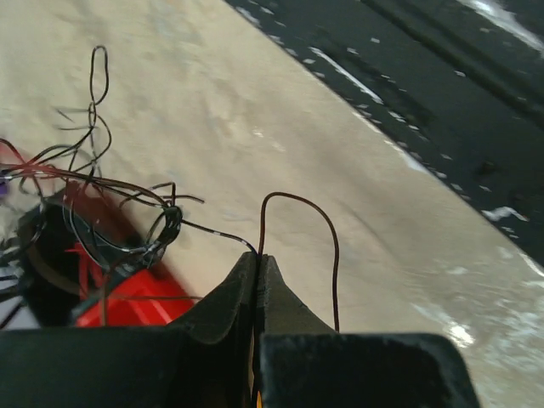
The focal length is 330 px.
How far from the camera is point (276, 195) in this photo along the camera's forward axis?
0.725 feet

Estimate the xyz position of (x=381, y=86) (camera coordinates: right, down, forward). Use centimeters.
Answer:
(5.0, -5.8, 15.9)

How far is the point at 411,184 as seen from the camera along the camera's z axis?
0.168 meters

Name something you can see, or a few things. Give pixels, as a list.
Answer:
- dark brown cable (300, 198)

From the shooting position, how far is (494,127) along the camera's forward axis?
138 millimetres

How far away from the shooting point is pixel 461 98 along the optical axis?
14.1cm

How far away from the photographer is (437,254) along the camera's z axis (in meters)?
0.170

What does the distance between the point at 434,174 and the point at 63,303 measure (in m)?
0.443

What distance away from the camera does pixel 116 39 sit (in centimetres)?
27.1

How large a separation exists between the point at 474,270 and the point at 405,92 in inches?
3.67

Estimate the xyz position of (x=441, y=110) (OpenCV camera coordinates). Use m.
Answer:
(0.073, -0.043, 0.147)

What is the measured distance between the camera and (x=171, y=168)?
279 millimetres

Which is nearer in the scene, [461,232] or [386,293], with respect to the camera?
[461,232]

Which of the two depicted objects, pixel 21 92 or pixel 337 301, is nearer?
pixel 337 301

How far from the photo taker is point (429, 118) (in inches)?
5.95

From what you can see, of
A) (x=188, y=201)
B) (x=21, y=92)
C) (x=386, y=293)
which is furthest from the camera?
(x=21, y=92)

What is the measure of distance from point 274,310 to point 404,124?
0.385 feet

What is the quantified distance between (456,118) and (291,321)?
0.398ft
